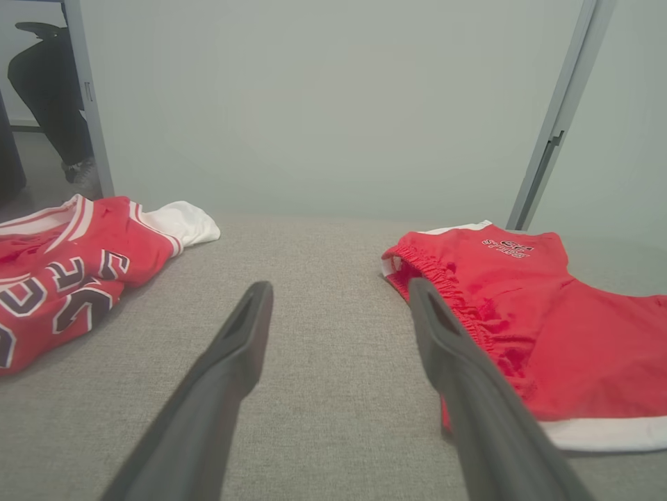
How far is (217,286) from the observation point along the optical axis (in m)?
0.315

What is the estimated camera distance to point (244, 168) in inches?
29.94

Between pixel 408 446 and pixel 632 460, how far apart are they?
149mm

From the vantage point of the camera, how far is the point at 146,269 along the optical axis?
0.300 meters

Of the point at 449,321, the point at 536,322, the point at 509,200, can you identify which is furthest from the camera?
the point at 509,200

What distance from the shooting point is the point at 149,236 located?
1.133ft

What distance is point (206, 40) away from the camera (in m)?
0.648

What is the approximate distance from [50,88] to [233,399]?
1.736m

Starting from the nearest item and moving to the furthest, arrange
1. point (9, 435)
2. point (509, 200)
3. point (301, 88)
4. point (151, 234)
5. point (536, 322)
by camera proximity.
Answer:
point (9, 435)
point (536, 322)
point (151, 234)
point (301, 88)
point (509, 200)

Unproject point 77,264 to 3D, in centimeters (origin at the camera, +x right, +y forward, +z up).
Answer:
(-18.1, 24.3, -1.0)

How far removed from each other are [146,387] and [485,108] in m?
0.784

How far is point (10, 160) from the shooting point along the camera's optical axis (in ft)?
4.554

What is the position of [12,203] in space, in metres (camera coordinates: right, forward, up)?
(-1.319, 1.405, 0.193)

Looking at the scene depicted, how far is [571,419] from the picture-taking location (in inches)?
8.57

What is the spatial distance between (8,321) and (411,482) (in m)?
0.256

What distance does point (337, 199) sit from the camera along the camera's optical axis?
80.6cm

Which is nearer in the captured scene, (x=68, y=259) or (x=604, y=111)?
(x=68, y=259)

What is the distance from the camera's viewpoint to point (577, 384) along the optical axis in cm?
23.3

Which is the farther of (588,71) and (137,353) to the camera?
(588,71)

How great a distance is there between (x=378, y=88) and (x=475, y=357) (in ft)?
2.376

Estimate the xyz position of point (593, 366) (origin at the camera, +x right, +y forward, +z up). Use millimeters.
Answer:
(206, 255, -92)

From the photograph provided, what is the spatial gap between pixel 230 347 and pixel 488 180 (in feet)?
2.780
